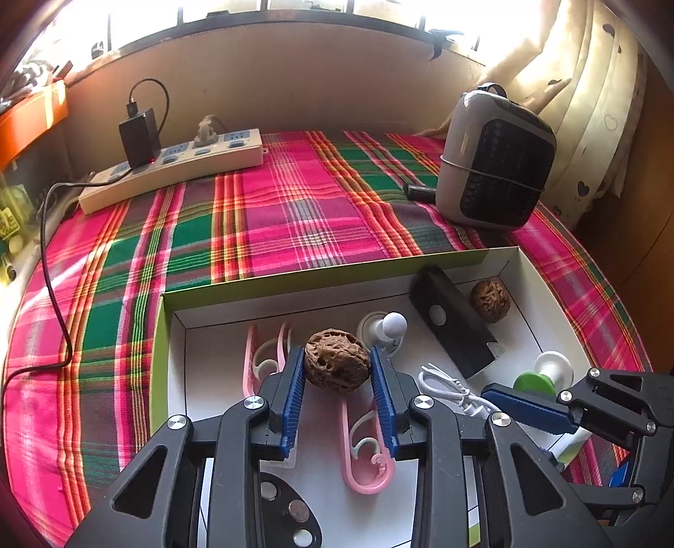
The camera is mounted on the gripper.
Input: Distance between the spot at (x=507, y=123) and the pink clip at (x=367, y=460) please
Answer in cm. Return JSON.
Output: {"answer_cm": 24.4}
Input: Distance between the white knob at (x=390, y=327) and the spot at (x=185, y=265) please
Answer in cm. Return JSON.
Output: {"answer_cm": 14.8}
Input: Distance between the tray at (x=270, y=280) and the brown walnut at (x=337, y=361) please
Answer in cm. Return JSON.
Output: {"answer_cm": 5.1}
